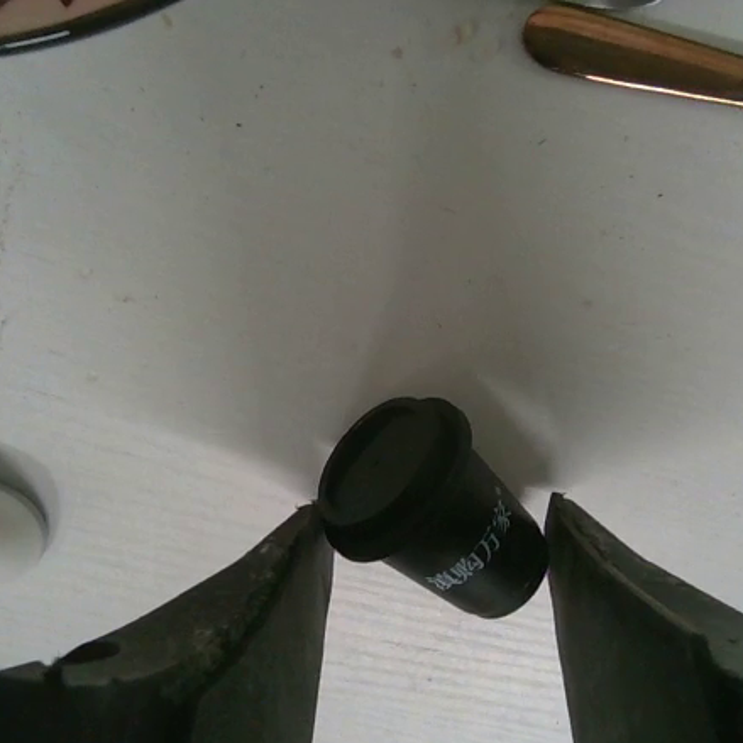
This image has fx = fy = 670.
Operator: Can you tell how far the black coffee capsule is from the camera?
Robot: 122 millimetres
Operator: Please work out how wide the black coffee capsule is.
Robot: 30 millimetres
Operator: Give the true size of the black coffee capsule along its longest axis.
Robot: 49 millimetres
